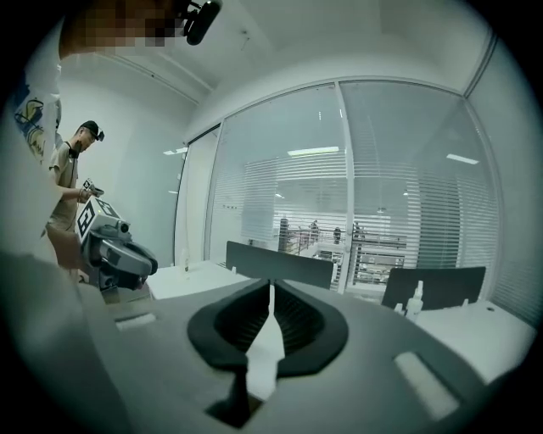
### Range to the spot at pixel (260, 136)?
roughly 39.4in

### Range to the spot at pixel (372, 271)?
roughly 21.7in

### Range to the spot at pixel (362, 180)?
roughly 24.7in

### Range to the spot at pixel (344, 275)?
roughly 24.2in

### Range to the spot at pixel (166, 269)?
roughly 29.9in

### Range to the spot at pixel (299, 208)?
roughly 31.5in

